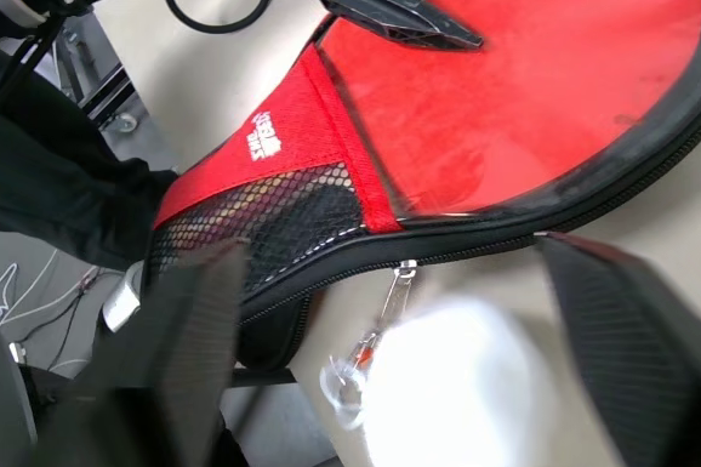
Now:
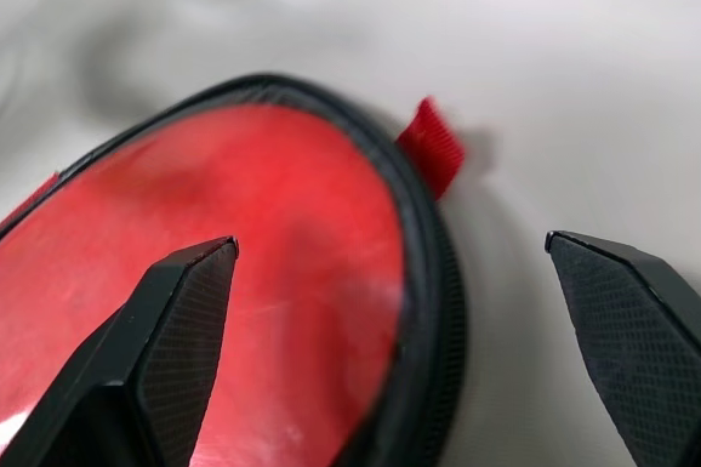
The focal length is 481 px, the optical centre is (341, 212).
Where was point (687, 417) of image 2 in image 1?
on the gripper
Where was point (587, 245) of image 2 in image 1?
on the gripper
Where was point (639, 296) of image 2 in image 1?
on the gripper
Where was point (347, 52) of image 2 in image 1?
out of view
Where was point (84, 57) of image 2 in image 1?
out of view
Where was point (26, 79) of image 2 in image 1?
out of view
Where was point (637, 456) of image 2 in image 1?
on the gripper
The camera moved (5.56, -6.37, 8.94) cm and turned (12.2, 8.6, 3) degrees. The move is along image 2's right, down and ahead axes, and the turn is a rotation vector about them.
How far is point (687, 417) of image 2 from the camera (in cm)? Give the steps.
Same point in image 1: it moves with the camera, so can't triangulate
Estimated depth ≈ 6.2 cm
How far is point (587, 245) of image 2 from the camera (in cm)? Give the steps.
Same point in image 1: it moves with the camera, so can't triangulate
Estimated depth ≈ 8.9 cm
